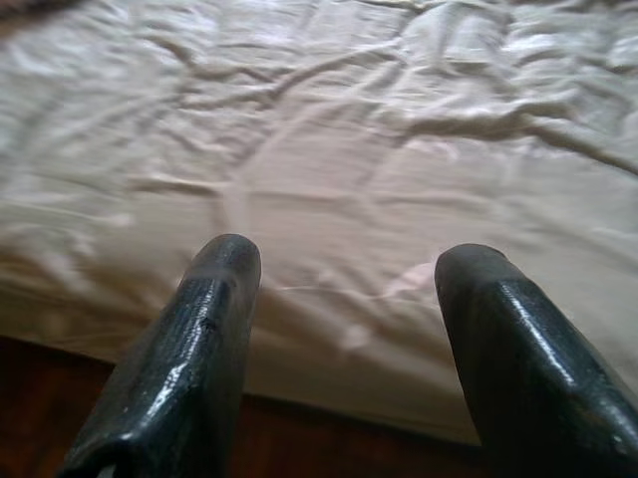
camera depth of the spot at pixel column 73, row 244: 0.423 meters
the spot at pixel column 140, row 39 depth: 0.596 meters
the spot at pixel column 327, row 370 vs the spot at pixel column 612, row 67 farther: the spot at pixel column 612, row 67
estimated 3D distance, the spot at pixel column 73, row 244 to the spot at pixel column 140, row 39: 0.347 meters
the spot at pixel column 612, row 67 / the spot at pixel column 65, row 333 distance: 0.776 meters
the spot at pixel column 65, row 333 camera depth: 0.498 meters
